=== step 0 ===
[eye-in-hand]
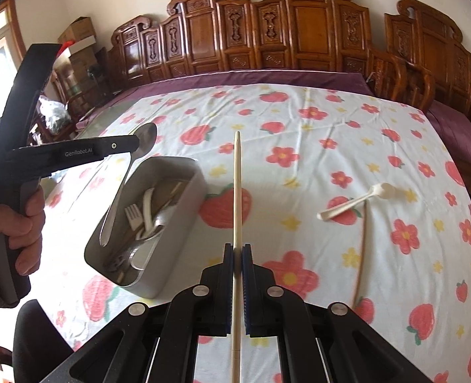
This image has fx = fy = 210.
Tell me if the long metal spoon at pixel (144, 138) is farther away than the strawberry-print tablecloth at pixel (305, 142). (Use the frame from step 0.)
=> nope
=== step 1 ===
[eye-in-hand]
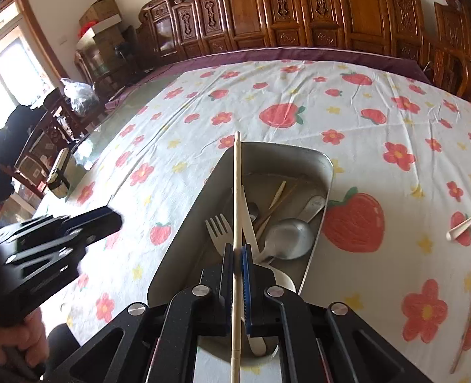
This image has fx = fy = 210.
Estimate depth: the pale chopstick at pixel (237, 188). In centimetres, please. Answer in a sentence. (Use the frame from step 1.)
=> The camera's distance to the pale chopstick at pixel (237, 188) comes out to 14.6 centimeters.
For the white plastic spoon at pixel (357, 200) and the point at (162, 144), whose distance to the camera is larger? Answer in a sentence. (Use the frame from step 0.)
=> Depth comparison of the white plastic spoon at pixel (357, 200) and the point at (162, 144): the farther is the point at (162, 144).
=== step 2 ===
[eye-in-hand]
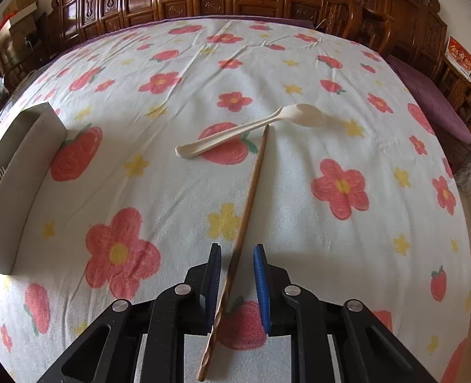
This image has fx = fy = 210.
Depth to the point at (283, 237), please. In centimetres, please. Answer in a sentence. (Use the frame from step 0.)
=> In camera coordinates, the point at (283, 237) has a depth of 25.1 centimeters.
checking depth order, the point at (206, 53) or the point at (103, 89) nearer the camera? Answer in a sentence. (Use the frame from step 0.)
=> Of the point at (206, 53) and the point at (103, 89), nearest the camera position is the point at (206, 53).
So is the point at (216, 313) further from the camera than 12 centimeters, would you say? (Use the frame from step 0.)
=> nope
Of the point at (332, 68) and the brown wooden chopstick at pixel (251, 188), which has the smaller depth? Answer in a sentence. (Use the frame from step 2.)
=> Of the two, the point at (332, 68) and the brown wooden chopstick at pixel (251, 188), the one nearest the camera is the brown wooden chopstick at pixel (251, 188).
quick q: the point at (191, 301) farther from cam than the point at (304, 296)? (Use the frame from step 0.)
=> nope
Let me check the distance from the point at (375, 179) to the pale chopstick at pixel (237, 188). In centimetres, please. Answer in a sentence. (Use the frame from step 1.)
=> The point at (375, 179) and the pale chopstick at pixel (237, 188) are 18.8 centimeters apart.
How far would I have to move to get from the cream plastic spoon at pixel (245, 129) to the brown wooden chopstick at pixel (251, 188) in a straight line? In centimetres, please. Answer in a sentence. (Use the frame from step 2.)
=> As the crow flies, the cream plastic spoon at pixel (245, 129) to the brown wooden chopstick at pixel (251, 188) is 5.6 centimeters.
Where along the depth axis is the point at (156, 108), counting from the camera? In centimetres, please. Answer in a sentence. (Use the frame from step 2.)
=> The point at (156, 108) appears at a camera distance of 19.9 centimeters.
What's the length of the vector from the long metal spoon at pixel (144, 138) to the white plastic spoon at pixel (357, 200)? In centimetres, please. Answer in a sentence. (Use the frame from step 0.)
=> The actual distance between the long metal spoon at pixel (144, 138) and the white plastic spoon at pixel (357, 200) is close to 29.1 centimeters.
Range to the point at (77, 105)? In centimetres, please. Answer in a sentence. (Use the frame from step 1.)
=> The estimated depth of the point at (77, 105) from the camera is 123.7 centimeters.
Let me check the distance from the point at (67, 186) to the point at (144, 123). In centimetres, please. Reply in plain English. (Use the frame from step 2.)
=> Straight-line distance, the point at (67, 186) to the point at (144, 123): 10.3 centimeters.
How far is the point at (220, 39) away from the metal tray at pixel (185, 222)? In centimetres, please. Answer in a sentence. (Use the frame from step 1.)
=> The 3D distance between the point at (220, 39) and the metal tray at pixel (185, 222) comes to 137.4 centimeters.
